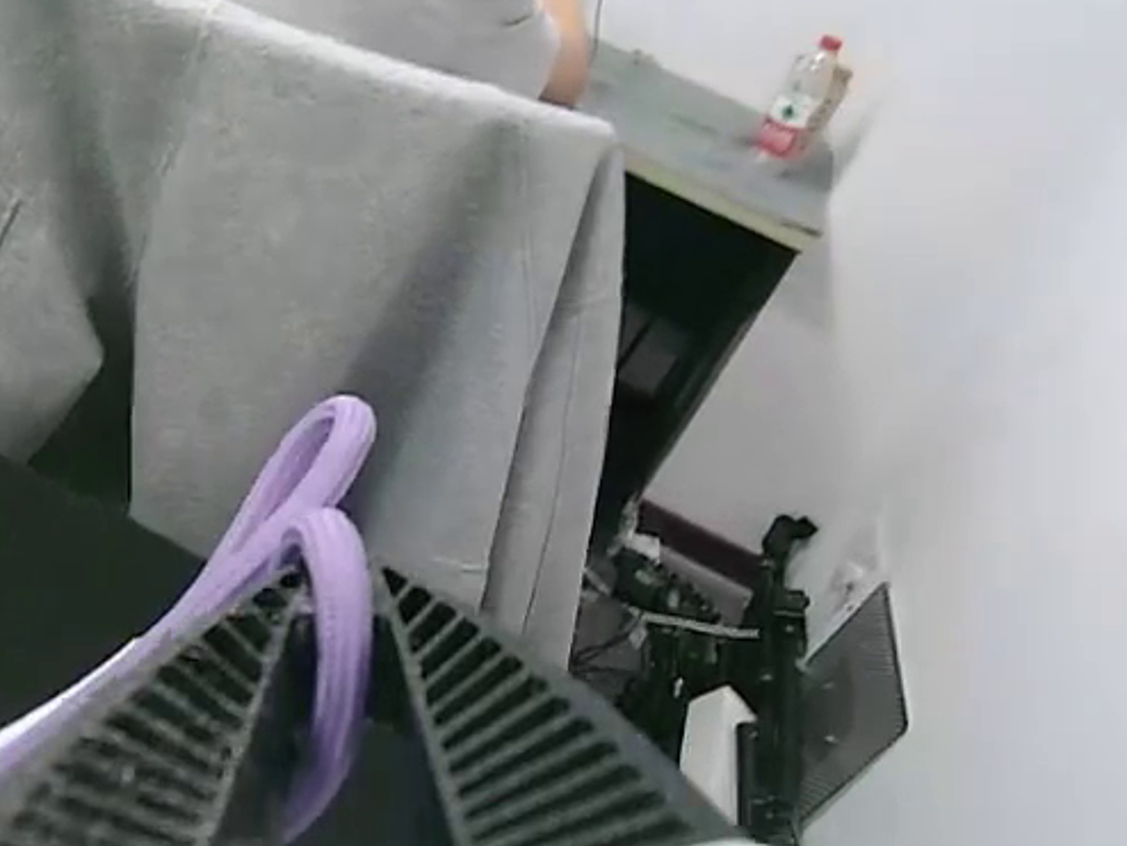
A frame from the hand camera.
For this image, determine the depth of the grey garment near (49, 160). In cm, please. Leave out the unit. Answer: 63.0
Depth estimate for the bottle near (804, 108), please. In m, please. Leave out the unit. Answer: 1.712
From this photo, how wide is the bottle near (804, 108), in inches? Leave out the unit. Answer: 3.5
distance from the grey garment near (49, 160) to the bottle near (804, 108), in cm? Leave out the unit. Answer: 142.7
